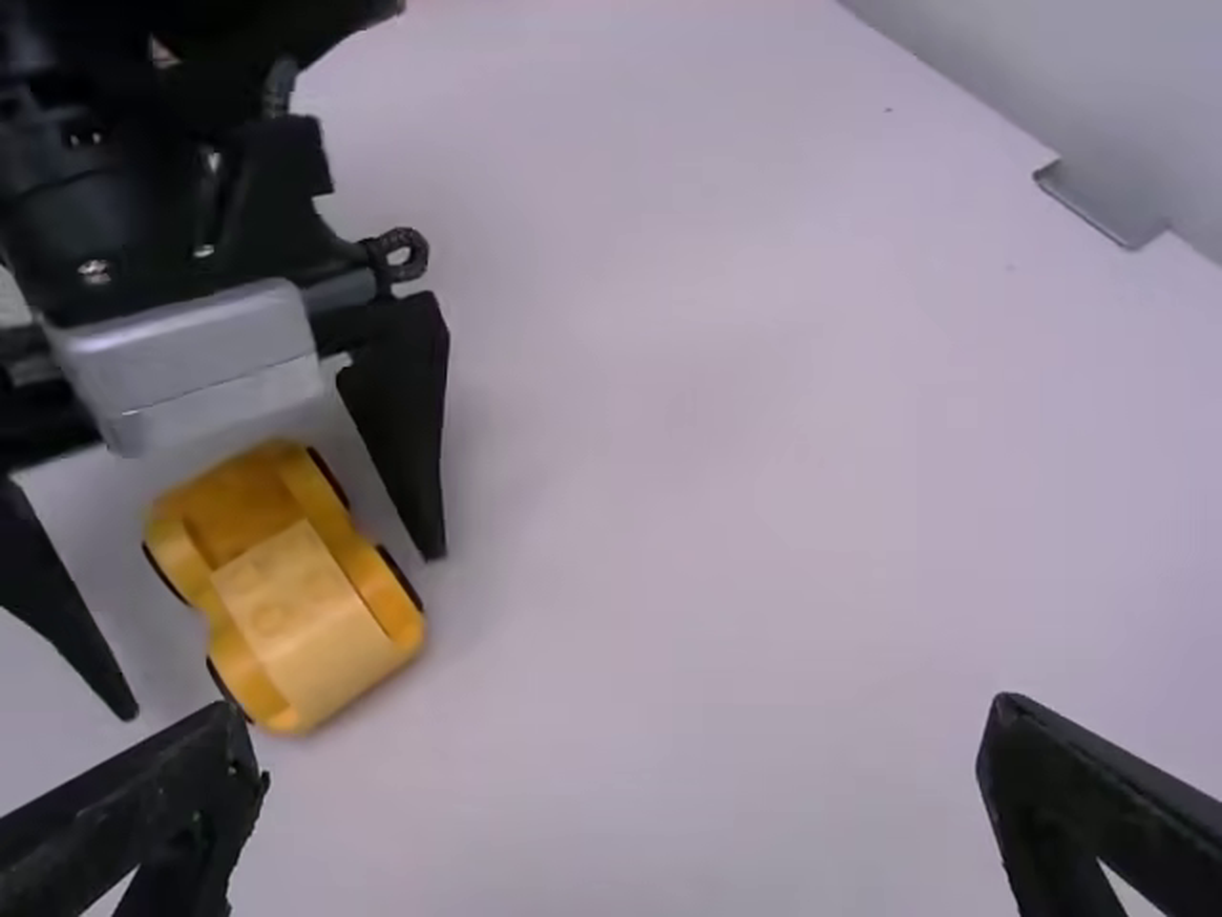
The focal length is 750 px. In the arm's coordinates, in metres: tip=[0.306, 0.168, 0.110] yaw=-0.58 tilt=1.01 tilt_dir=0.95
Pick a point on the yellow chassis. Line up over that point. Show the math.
Yellow chassis: at (220, 514)
Where the gripper would land: (592, 848)
Error right in the picture ≈ -0.119 m
Error up in the picture ≈ 0.093 m
Picture right, in the arm's axes = (cos(yaw), sin(yaw)) = (cos(-0.58), sin(-0.58)) = (0.836, -0.548)
Picture up, in the arm's axes = (-sin(yaw), cos(yaw)) = (0.548, 0.836)
Move = error right · picture right + error up · picture up = -0.119 · (0.836, -0.548) + 0.093 · (0.548, 0.836) = (-0.049, 0.143) m
New position = tip + move = (0.306, 0.168) + (-0.049, 0.143) = (0.257, 0.311) m
Length of the move = √((-0.049)² + 0.143²) = 0.151 m
Already lined up (within 0.02 m)? 0.151 ≥ 0.02, so no
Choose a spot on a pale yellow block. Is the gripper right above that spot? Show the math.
Pale yellow block: at (316, 621)
Where the gripper would land: (592, 848)
Error right in the picture ≈ -0.079 m
Error up in the picture ≈ 0.055 m
Picture right, in the arm's axes = (cos(yaw), sin(yaw)) = (cos(-0.58), sin(-0.58)) = (0.836, -0.548)
Picture up, in the arm's axes = (-sin(yaw), cos(yaw)) = (0.548, 0.836)
Move = error right · picture right + error up · picture up = -0.079 · (0.836, -0.548) + 0.055 · (0.548, 0.836) = (-0.036, 0.089) m
New position = tip + move = (0.306, 0.168) + (-0.036, 0.089) = (0.270, 0.257) m
Length of the move = √((-0.036)² + 0.089²) = 0.096 m
Lined up (within 0.02 m)? 0.096 ≥ 0.02, so no
